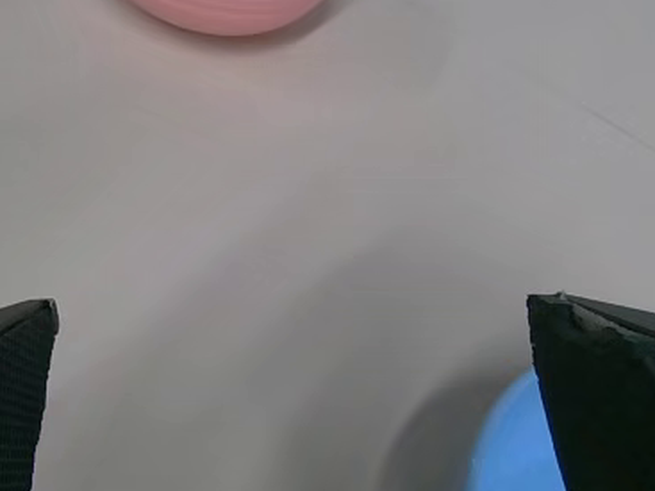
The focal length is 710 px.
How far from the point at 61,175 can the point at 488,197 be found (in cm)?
18.7

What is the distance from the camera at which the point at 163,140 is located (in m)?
0.285

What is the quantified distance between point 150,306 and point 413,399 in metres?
0.097

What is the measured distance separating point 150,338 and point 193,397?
0.082 feet

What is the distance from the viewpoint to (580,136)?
1.255 ft

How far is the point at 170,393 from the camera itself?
0.221 m

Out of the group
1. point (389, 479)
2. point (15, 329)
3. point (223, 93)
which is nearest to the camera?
point (15, 329)

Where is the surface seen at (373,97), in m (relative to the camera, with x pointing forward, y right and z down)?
(0.346, 0.022, -0.071)

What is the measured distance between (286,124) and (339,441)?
0.146 m

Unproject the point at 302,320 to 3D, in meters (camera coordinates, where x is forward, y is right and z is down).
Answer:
(0.256, -0.009, 0.027)

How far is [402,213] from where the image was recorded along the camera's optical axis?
0.306 meters

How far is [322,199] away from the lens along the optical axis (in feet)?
0.968

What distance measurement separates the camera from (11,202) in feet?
0.796

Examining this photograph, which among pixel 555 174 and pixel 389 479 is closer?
pixel 389 479

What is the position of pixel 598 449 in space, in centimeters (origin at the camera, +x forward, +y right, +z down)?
(8.5, 3.1, 2.3)

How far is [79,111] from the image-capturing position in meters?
0.279

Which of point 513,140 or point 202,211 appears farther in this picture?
point 513,140

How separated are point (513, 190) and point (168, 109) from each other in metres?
0.161

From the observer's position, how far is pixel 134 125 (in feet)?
0.932

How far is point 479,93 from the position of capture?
37.7cm

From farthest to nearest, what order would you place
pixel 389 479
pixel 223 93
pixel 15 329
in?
pixel 223 93, pixel 389 479, pixel 15 329

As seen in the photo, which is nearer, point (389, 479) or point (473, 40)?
point (389, 479)
